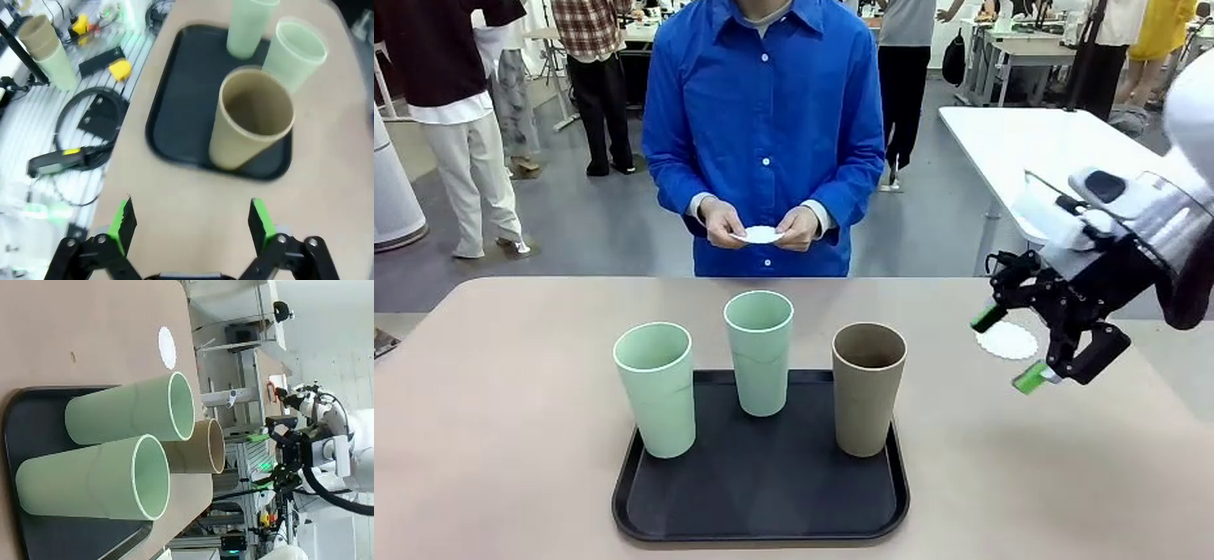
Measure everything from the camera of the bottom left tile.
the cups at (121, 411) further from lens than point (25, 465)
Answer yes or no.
Yes
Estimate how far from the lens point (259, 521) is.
About 2.63 meters
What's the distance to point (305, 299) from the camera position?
About 4.67 meters
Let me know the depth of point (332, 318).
About 4.76 meters
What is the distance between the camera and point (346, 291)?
About 4.50 meters
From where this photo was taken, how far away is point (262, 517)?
About 2.65 meters
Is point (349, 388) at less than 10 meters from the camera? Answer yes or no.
Yes
